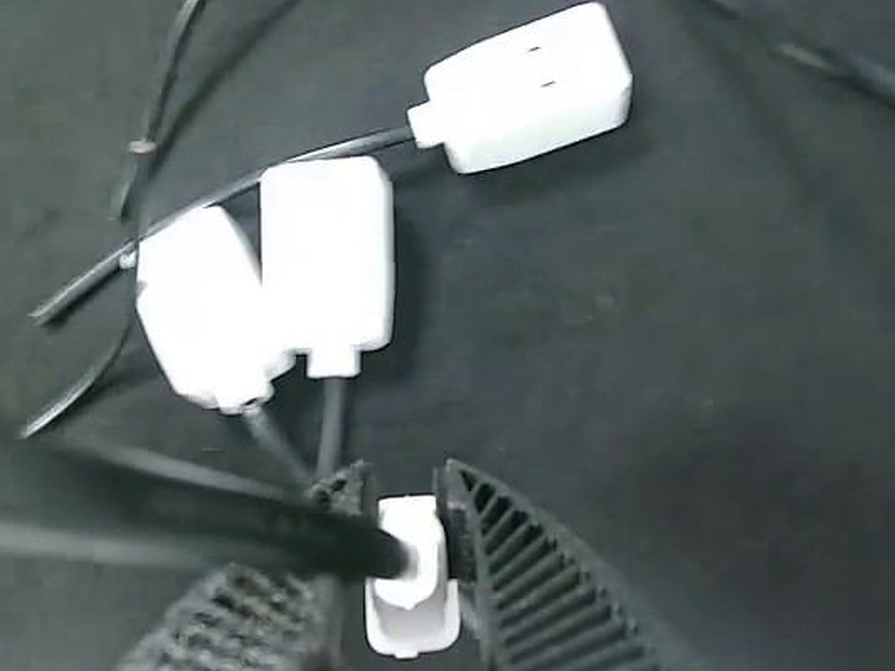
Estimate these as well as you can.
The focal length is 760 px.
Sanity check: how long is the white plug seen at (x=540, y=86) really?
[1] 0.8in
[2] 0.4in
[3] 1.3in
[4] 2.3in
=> [4]
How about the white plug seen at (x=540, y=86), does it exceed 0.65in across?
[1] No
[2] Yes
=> [2]
